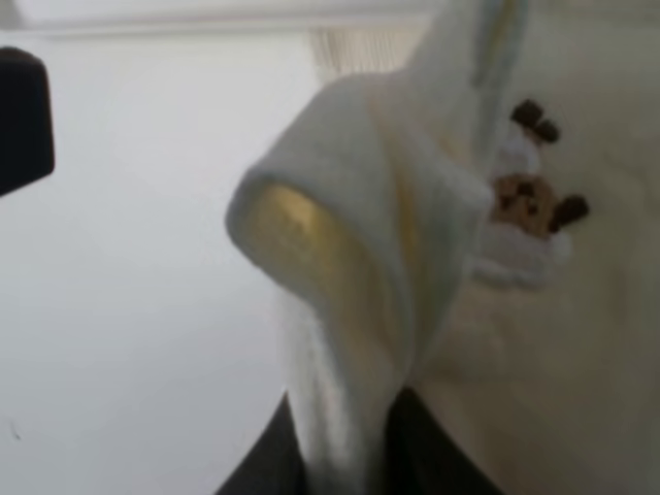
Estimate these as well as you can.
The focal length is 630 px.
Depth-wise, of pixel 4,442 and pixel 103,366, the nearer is pixel 103,366.
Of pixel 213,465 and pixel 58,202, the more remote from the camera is pixel 58,202.
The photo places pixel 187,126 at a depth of 0.260 m.
